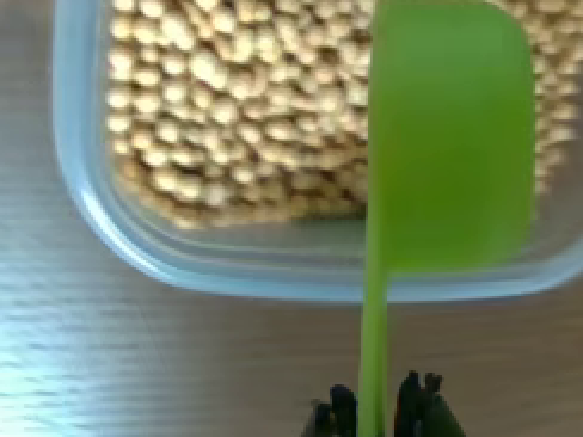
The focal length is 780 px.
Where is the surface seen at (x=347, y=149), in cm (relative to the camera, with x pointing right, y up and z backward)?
(1.7, 2.0, -22.0)

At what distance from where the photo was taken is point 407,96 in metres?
0.105

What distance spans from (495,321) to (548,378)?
0.132 feet

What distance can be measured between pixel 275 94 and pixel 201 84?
0.070 feet

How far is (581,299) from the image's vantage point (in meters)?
0.312

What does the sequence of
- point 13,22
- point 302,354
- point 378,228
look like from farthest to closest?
point 302,354 > point 13,22 > point 378,228

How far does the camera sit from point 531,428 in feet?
1.070

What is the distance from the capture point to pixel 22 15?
0.233 m

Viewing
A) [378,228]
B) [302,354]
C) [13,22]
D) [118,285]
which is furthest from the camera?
[302,354]

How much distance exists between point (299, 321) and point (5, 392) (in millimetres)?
101

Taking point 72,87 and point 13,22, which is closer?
point 72,87

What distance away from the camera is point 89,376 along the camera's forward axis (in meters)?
0.272

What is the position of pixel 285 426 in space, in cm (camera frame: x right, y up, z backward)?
(-0.1, -7.8, -29.6)

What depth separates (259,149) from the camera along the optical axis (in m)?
0.213

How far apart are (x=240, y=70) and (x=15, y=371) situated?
13.5 cm

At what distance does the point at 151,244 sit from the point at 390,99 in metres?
0.098

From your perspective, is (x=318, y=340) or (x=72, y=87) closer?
(x=72, y=87)

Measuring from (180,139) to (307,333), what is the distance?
4.42 inches

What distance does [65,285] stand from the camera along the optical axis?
0.855ft

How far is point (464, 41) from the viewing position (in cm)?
10.6

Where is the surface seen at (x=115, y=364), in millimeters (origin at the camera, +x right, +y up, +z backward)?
(-59, -49, -273)

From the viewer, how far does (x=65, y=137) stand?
0.177m

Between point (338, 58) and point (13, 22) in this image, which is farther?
point (13, 22)
